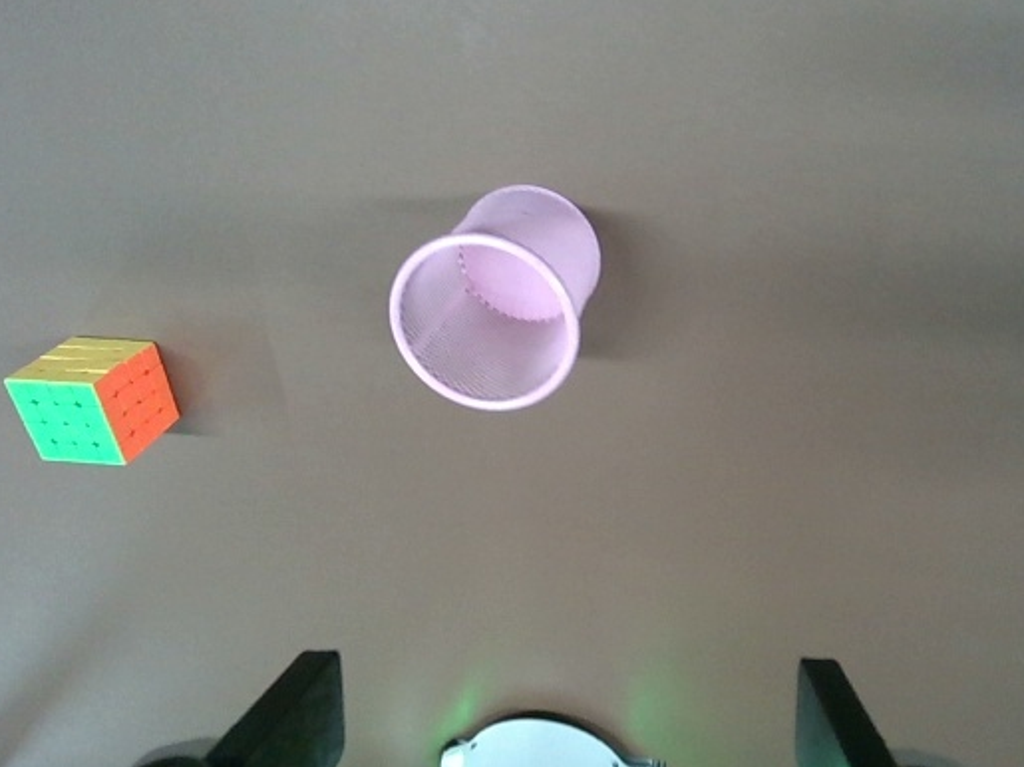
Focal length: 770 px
(1) If the arm swaps the places of the pink cup and the coloured puzzle cube @ 92,400, which way does the pink cup travel in the image, right or left?
Solution: left
(2) If the arm is centered on the coloured puzzle cube @ 92,400 and needs to be centered on the pink cup, does it move left or right in the camera view?
Solution: right
